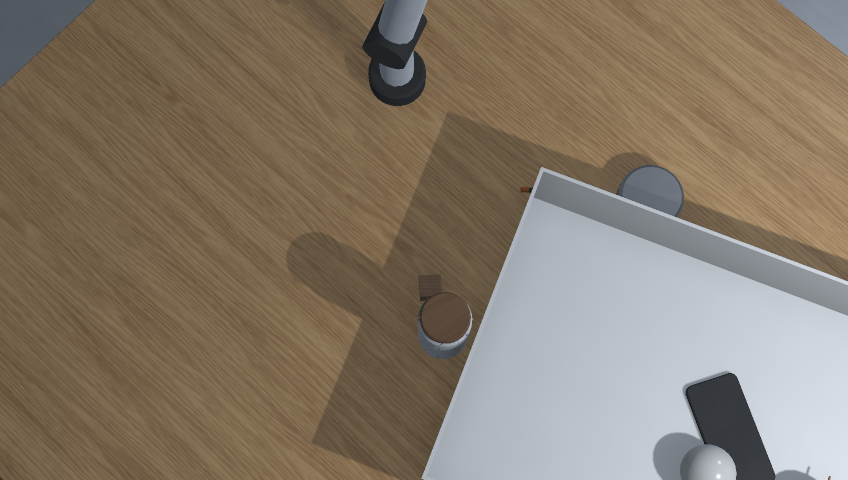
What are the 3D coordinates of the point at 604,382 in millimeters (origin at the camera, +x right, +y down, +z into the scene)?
(231, 182, 1320)

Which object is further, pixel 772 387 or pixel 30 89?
pixel 30 89

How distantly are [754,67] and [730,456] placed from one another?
53.1 cm

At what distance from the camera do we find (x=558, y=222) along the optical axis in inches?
53.88

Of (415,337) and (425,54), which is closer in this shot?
(415,337)

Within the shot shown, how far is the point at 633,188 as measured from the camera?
1.346 metres

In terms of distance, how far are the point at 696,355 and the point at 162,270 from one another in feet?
2.307

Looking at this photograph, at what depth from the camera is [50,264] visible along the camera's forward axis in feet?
4.450

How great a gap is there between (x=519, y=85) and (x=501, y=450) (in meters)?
0.492

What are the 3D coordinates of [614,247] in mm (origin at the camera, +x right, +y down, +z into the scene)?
(251, 10, 1361)

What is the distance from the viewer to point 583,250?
4.461ft

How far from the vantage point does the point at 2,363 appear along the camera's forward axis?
4.351ft

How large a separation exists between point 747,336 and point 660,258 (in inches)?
5.85

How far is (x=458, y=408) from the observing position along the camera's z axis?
1.312m

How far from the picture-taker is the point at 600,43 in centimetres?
143.1

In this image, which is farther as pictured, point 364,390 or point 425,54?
point 425,54

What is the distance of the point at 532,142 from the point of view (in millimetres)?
1397

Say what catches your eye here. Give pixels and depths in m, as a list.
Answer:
- block [429, 286]: 1.322 m
